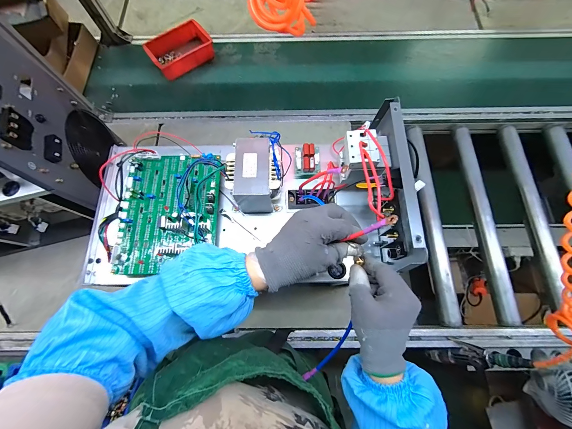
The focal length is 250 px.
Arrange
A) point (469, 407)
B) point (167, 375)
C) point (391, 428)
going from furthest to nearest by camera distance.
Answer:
point (469, 407) > point (391, 428) > point (167, 375)

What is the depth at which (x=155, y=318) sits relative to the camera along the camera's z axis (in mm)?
245

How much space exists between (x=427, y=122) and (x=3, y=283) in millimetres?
1256

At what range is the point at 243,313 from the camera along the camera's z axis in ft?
0.947

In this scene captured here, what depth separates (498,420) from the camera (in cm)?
97.9

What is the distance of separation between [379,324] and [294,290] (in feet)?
1.329

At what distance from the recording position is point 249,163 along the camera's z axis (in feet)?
1.253

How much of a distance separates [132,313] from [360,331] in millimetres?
242

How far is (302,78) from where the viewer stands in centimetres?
85.1

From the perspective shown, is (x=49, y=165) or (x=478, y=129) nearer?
(x=49, y=165)

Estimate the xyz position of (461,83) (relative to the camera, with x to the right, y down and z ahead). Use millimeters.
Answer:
(581, -435, 833)

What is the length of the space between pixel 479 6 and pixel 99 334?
4.563 feet

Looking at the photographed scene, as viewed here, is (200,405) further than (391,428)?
No

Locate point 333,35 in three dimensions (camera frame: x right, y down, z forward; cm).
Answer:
(16.9, -63.4, 89.1)

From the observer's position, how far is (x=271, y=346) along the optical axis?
428mm

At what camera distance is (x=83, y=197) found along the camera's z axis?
0.519 metres

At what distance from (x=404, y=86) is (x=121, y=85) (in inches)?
36.80

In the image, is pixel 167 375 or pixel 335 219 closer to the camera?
pixel 167 375

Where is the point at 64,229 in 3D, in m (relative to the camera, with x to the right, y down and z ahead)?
(-0.614, 0.042, 0.698)

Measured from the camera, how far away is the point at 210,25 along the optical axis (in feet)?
3.046

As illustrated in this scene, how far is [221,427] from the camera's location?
195mm

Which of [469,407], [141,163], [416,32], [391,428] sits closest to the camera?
[391,428]

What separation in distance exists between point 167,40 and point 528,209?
1.224 metres
